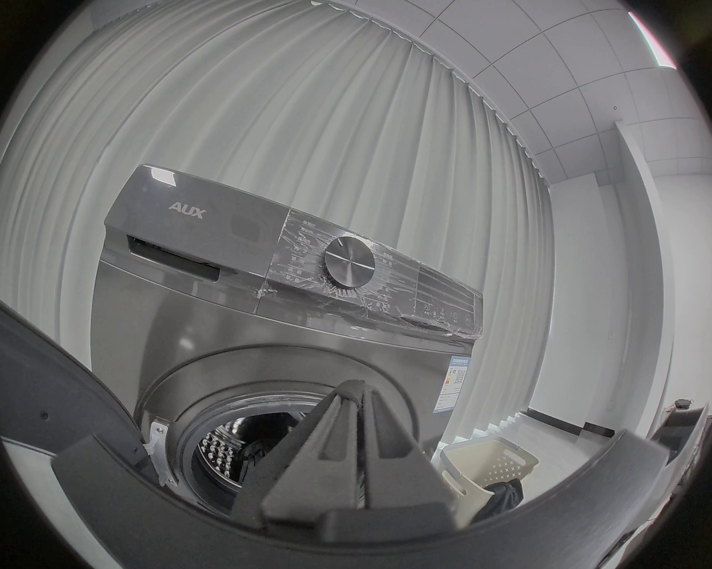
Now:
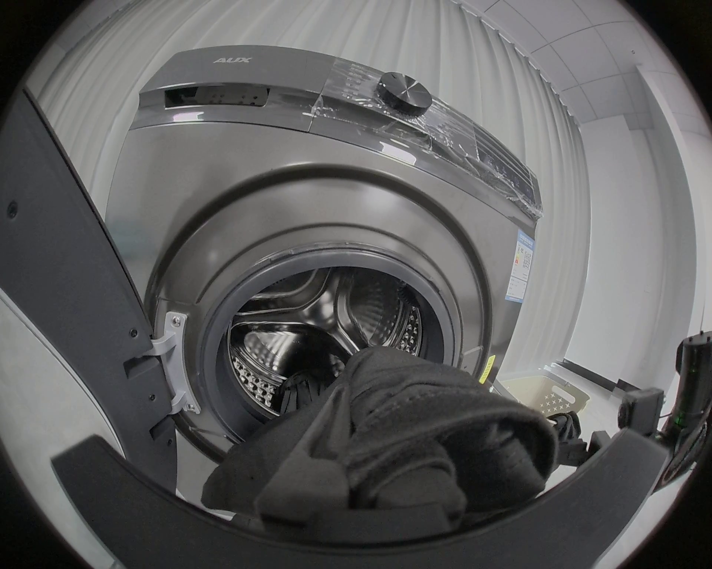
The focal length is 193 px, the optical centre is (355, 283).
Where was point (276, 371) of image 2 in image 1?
[235, 435]
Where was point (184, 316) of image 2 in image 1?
[165, 427]
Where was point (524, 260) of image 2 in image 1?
[456, 377]
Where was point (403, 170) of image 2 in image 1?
[338, 341]
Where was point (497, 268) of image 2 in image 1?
[424, 395]
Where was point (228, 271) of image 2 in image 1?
[199, 406]
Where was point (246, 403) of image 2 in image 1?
[211, 476]
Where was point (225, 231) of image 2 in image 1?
[194, 380]
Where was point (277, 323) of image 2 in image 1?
hidden
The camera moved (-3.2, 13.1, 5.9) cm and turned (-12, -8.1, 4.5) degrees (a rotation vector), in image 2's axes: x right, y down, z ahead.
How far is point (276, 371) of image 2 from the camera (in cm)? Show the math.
Match in image 1: (235, 435)
Lens distortion: too large to triangulate
Depth: about 49.0 cm
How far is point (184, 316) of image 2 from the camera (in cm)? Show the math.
Match in image 1: (165, 427)
Lens distortion: too large to triangulate
Depth: about 15.1 cm
